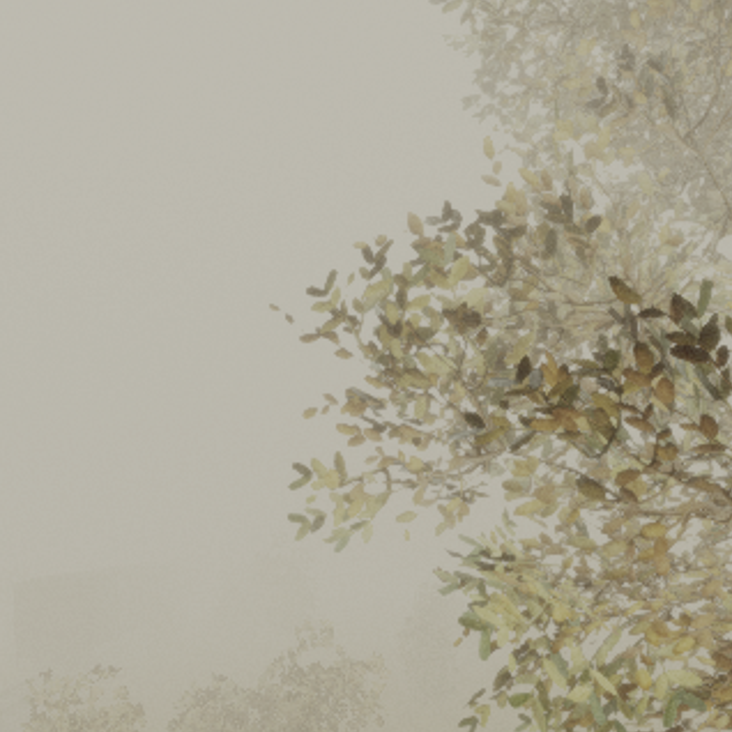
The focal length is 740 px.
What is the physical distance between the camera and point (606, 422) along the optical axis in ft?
10.3

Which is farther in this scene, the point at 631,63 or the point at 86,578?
the point at 86,578

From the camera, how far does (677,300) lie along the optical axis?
108 inches

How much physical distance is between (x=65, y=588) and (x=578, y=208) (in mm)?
34579

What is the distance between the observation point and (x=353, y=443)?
4.22 metres

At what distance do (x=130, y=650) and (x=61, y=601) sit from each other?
1064cm

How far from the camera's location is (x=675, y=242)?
4656 millimetres

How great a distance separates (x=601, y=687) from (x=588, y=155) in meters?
2.85

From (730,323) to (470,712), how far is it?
1012 inches

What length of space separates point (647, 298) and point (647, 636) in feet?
8.39

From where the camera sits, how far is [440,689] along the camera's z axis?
1049 inches

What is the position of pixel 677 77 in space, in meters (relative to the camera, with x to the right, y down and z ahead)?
(1.70, -1.56, 4.91)

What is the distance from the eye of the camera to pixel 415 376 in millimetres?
4017

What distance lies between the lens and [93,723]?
12.5 metres
